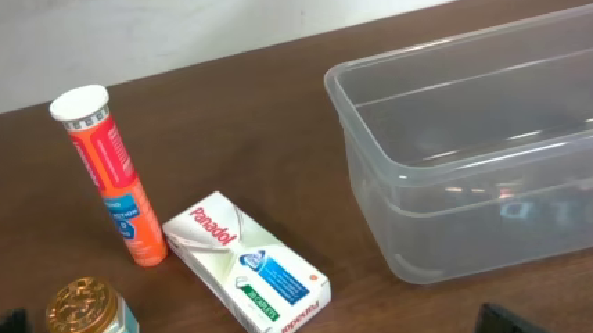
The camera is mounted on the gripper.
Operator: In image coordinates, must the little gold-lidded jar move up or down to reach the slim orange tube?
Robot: up
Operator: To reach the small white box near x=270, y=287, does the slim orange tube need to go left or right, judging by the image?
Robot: right
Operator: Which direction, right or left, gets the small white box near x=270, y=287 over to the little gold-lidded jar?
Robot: left
